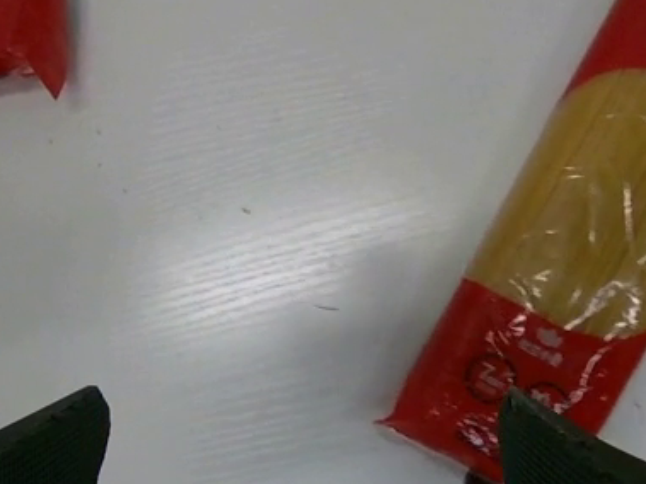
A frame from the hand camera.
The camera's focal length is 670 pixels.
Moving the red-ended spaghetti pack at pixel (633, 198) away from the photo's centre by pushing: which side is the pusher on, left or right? left
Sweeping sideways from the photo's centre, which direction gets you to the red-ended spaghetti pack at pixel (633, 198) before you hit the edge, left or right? right
